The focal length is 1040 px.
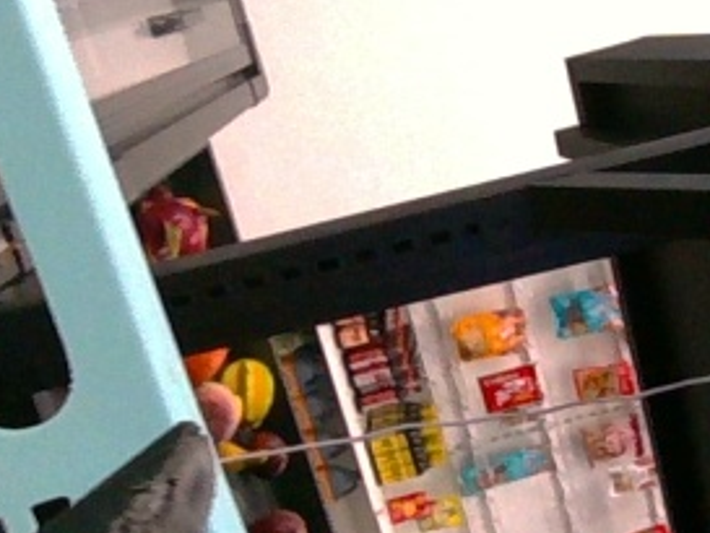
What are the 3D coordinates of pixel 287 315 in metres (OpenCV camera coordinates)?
(-0.045, 0.034, 0.730)

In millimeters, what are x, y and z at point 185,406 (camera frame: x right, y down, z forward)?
(-33, 28, 217)

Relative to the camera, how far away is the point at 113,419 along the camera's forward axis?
213 millimetres

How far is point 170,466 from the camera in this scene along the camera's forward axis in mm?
93

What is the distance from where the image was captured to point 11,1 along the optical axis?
0.194m

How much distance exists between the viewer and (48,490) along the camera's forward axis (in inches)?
8.75

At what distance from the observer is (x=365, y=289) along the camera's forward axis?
2.367ft

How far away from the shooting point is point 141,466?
3.67 inches

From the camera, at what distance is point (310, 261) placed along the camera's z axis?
71.5 cm

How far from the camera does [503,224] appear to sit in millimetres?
699

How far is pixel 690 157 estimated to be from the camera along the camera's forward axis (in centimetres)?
66.5
